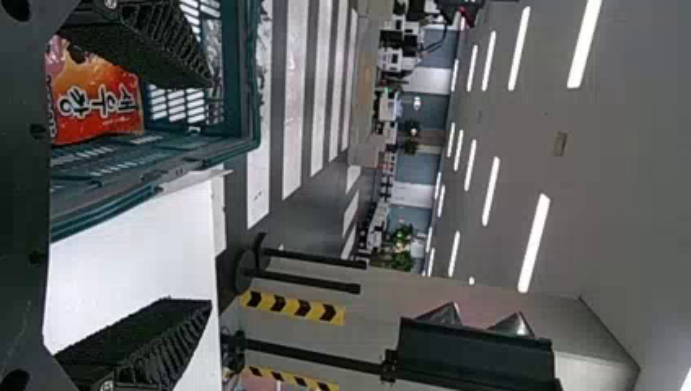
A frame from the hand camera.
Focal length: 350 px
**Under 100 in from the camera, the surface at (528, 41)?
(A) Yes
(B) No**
B

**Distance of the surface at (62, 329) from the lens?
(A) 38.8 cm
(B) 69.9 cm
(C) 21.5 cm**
A

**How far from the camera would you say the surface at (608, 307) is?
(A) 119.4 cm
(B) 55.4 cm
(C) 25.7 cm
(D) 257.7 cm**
D

